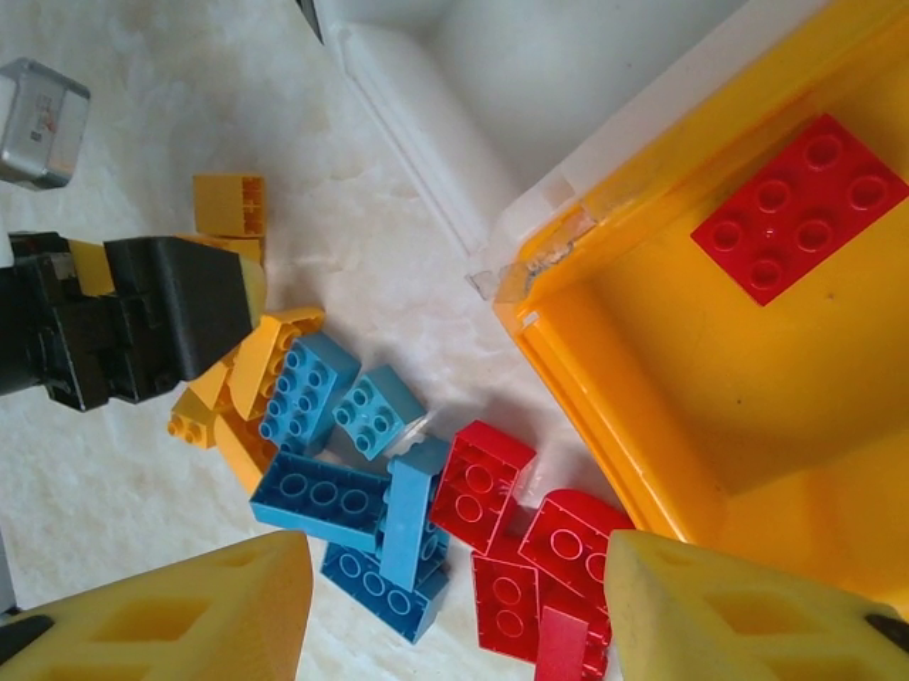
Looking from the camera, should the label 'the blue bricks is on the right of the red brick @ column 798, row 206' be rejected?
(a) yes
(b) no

a

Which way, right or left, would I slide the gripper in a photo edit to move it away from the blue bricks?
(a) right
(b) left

a

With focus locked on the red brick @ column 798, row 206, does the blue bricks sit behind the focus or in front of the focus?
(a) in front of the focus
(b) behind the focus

b

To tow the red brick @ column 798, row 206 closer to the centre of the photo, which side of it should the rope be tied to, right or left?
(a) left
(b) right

a

